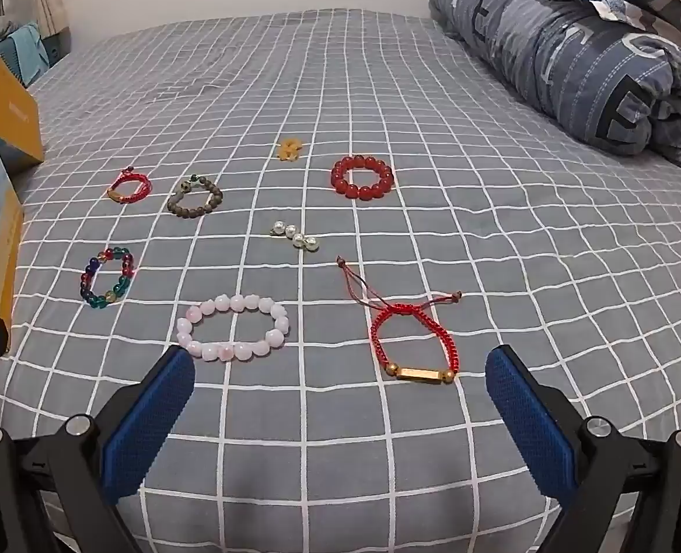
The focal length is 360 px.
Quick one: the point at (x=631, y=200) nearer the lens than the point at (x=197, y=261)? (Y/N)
N
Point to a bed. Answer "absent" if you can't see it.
(x=510, y=233)
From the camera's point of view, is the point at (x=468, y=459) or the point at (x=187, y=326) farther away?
the point at (x=187, y=326)
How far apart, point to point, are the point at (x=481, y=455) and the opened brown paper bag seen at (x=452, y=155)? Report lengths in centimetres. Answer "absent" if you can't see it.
absent
